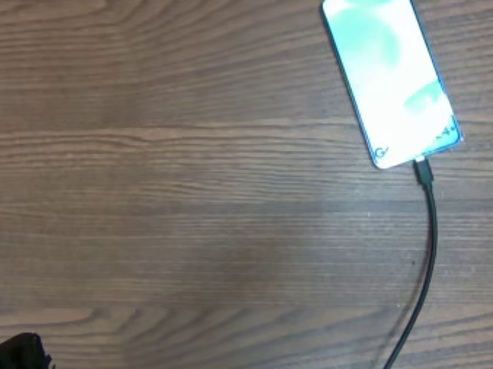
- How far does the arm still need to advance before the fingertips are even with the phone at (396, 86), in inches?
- 12.9 inches
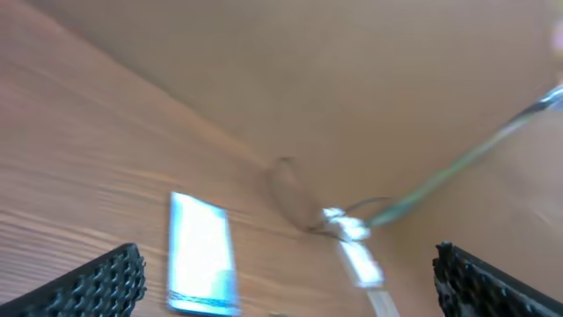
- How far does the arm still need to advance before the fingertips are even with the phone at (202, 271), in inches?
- 6.1 inches
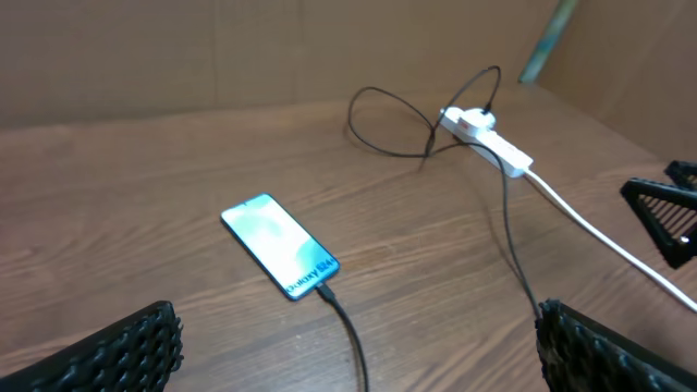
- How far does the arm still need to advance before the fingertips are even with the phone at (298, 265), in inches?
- 10.5 inches
